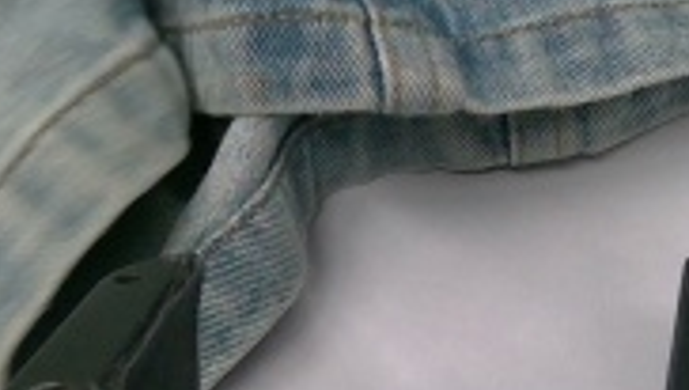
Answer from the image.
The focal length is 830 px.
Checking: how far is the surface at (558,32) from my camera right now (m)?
Around 0.146 m.
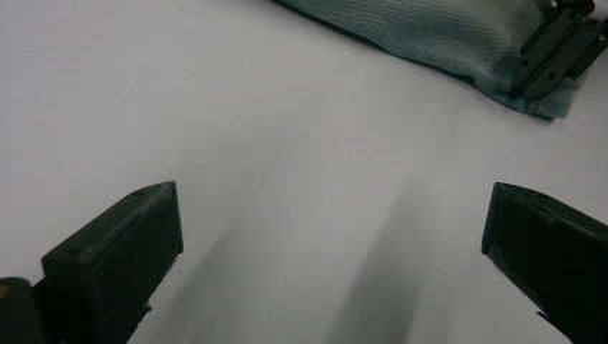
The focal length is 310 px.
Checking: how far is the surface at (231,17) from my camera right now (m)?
Around 0.186 m.
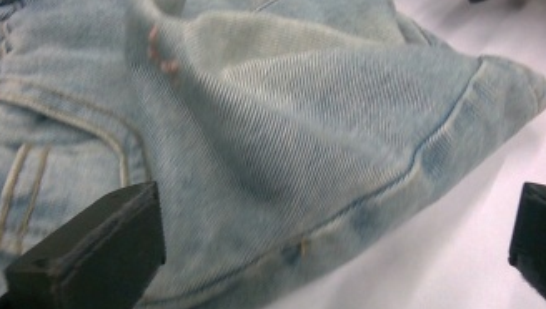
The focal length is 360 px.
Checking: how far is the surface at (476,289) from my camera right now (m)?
Around 0.140 m.
